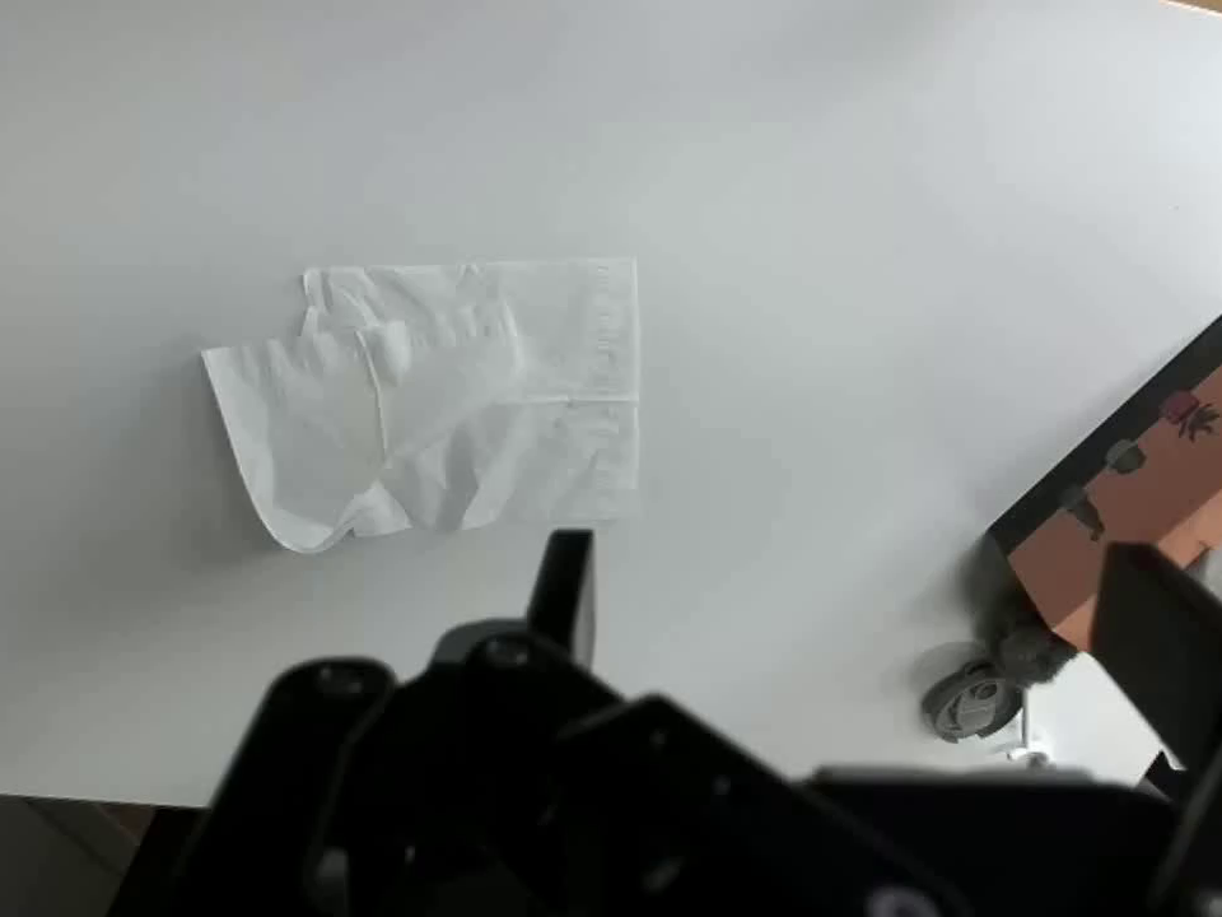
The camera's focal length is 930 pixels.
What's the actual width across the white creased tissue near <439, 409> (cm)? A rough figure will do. I'd say 29 centimeters.
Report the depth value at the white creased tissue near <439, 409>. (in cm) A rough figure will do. It's about 65 centimeters away.
